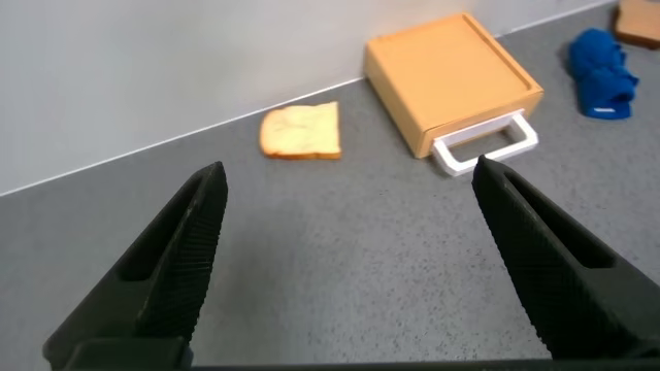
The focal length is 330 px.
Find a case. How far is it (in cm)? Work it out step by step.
Location: (451, 77)
Edges: (382, 104), (509, 53)
Apparent size = sqrt((509 - 382)^2 + (104 - 53)^2) = 137 px
True size: about 20.9 cm
Distance = focal length * true size / apparent size = 330 * 20.9 / 137 = 50.3 cm
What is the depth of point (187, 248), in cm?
8.4
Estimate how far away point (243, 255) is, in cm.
48.0
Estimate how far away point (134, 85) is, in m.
0.495
